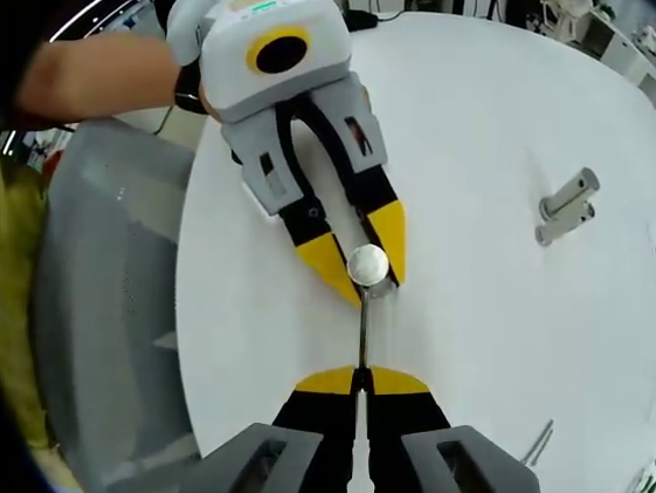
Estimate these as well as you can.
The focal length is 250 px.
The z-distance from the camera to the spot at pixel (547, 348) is 4.9 inches.
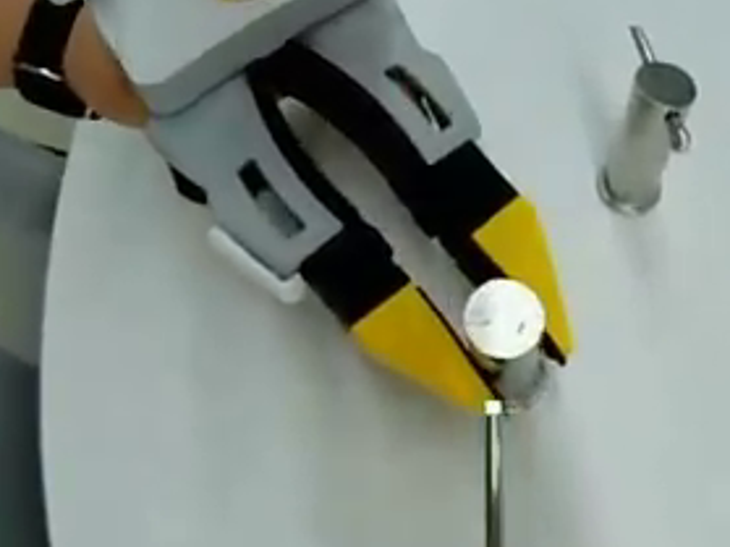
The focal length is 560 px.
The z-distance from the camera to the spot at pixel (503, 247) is 5.9 inches.
